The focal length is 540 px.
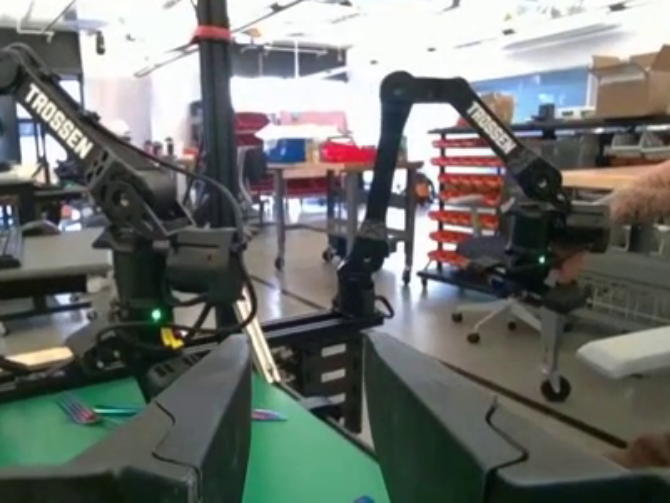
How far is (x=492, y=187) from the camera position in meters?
3.643

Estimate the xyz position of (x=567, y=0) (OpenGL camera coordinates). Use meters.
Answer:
(2.323, 2.537, -5.838)

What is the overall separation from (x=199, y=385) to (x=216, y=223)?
2.247 feet

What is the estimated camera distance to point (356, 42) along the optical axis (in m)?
5.724

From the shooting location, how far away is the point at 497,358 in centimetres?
294.4

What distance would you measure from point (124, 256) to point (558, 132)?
339.9 centimetres

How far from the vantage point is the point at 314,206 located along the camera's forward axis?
5389 millimetres

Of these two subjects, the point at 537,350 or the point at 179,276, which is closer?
the point at 179,276

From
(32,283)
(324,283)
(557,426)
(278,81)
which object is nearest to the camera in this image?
(32,283)

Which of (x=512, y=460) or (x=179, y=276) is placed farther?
(x=179, y=276)

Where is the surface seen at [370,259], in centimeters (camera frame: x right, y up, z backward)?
(5.5, -1.4, -91.0)

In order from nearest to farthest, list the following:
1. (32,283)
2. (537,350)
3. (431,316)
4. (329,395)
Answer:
1. (329,395)
2. (32,283)
3. (537,350)
4. (431,316)

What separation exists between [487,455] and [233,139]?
0.719 m

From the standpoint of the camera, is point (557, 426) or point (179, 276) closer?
point (179, 276)

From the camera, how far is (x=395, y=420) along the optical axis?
92 mm

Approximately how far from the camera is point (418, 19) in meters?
5.765

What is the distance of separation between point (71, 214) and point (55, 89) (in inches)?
138.02

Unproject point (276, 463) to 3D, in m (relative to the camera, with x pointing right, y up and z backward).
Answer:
(-0.057, -0.203, -0.509)

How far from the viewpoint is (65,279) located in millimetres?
1102

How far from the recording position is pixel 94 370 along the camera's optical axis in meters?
0.680

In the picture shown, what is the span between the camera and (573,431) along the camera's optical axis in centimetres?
220.8

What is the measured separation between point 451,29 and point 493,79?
67.5 cm

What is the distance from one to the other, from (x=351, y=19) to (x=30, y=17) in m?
3.199
